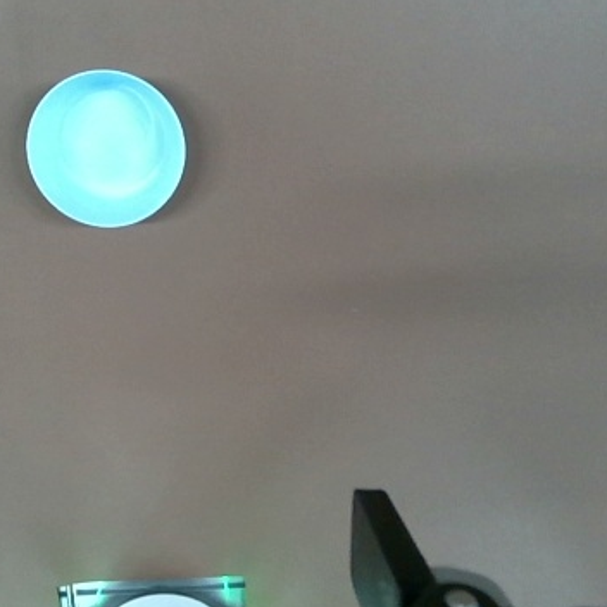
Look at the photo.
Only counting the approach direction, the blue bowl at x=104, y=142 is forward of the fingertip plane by 0.40 metres.
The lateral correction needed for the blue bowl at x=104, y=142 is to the left.
